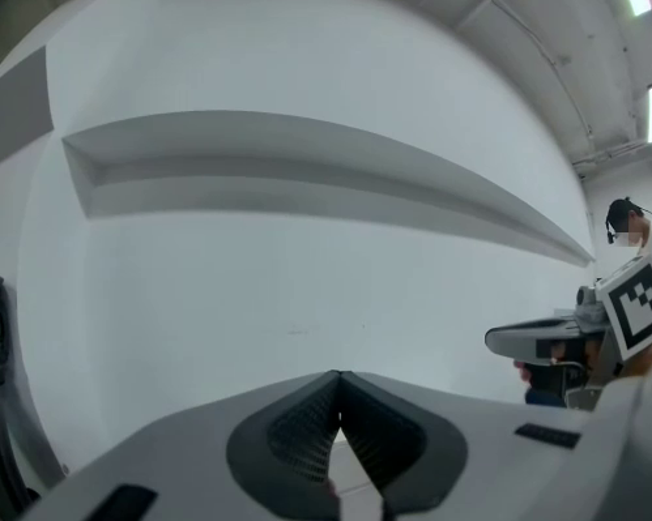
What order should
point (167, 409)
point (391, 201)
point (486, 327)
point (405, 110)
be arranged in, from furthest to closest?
point (486, 327) → point (391, 201) → point (405, 110) → point (167, 409)

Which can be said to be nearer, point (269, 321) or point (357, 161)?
point (269, 321)

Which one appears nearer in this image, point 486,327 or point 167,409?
point 167,409

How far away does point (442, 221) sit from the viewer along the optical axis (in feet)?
2.025

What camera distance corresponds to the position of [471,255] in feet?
2.127

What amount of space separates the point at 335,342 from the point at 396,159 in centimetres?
49.4

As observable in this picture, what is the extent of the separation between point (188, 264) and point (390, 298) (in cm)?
50.5

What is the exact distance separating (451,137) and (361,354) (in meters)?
0.658

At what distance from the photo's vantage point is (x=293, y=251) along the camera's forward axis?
458 millimetres

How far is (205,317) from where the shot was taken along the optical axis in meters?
0.382

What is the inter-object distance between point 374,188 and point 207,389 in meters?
0.674

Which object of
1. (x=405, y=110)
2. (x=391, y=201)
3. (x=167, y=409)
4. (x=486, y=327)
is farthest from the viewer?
(x=486, y=327)

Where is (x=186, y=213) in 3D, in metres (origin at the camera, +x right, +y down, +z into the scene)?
(-0.318, -0.112, 0.397)

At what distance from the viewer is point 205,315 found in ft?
1.257

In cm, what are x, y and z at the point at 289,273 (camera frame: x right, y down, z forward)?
(-8.4, 3.0, 44.9)

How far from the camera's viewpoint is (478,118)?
55.5 centimetres

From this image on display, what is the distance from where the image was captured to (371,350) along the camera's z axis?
48.3 centimetres

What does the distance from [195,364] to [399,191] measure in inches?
28.13

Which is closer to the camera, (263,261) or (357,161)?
(263,261)

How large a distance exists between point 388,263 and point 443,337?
0.330 metres

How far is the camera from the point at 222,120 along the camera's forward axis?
32.1 cm

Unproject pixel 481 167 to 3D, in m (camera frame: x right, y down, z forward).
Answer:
(0.478, -0.300, 0.492)

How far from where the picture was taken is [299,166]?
19.23 inches
